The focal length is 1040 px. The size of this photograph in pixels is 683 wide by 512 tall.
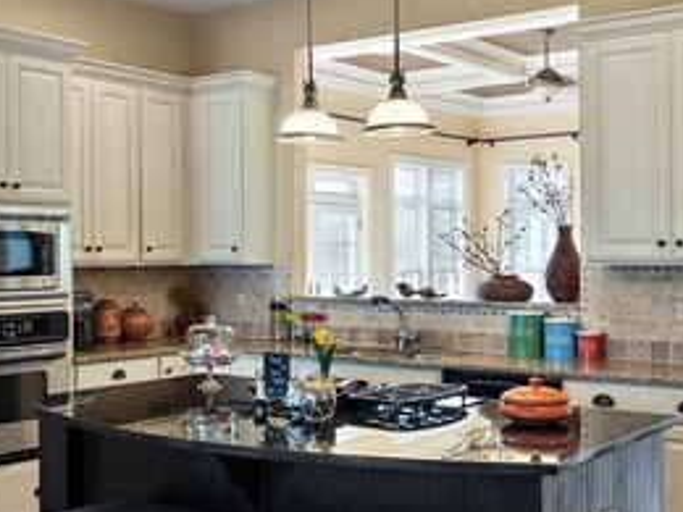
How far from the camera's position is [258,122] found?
600cm

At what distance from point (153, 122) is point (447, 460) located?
3866 mm

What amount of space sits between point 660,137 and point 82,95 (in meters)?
2.92

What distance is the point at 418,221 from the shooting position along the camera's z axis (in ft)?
32.9

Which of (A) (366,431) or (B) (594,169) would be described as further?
(B) (594,169)

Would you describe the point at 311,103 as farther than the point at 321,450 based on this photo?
Yes

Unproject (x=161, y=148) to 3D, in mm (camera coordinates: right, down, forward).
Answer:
(-1045, -624, 5973)

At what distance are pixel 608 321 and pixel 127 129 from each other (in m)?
2.75

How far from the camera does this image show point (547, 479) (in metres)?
2.61

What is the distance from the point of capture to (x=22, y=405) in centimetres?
475

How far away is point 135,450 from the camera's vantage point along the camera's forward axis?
11.4ft

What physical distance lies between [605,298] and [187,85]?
8.83 ft

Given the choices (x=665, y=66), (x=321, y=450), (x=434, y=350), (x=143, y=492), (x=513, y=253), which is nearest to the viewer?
(x=321, y=450)

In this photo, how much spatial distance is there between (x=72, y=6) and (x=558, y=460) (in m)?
4.22

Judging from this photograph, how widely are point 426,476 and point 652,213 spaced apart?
7.36ft

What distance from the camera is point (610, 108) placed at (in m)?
4.70

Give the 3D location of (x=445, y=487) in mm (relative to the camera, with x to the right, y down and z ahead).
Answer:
(272, 614, 2802)

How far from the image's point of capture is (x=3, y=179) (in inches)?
185

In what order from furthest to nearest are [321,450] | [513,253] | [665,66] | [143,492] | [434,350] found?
1. [513,253]
2. [434,350]
3. [665,66]
4. [143,492]
5. [321,450]

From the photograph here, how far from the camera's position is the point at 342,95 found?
859 centimetres

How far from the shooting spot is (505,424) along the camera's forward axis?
308 centimetres

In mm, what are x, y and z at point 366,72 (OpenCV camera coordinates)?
(195, -1493, 8478)

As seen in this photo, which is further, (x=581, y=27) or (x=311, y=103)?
(x=581, y=27)
